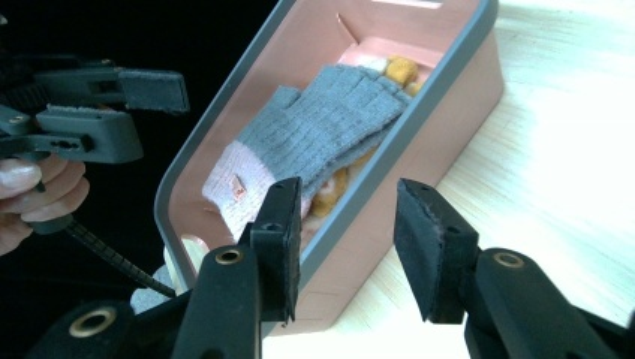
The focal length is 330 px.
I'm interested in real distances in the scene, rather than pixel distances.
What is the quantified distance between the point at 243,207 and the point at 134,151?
0.090 metres

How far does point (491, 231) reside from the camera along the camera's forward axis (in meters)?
0.204

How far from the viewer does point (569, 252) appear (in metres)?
0.177

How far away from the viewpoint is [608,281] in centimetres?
16.4

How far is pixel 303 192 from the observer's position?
222mm

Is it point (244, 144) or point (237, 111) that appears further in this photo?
point (237, 111)

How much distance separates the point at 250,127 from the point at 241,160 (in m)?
0.034

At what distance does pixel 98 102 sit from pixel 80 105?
0.036 ft

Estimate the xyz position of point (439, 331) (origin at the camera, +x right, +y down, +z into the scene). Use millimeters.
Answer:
(77, 95, 202)

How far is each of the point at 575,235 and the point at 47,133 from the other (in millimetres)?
269

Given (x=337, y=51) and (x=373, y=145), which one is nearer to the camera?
(x=373, y=145)

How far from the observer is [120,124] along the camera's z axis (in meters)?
0.142

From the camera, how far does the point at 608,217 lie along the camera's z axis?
0.564 feet

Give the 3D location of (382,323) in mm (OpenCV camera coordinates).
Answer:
(46, 100, 225)

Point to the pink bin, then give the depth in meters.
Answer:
(457,83), 0.182 meters

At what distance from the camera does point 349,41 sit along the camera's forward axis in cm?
33.6

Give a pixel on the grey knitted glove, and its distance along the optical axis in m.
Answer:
[330,135], 0.221 m

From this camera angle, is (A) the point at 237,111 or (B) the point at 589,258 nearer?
(B) the point at 589,258

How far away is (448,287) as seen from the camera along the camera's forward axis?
74 mm
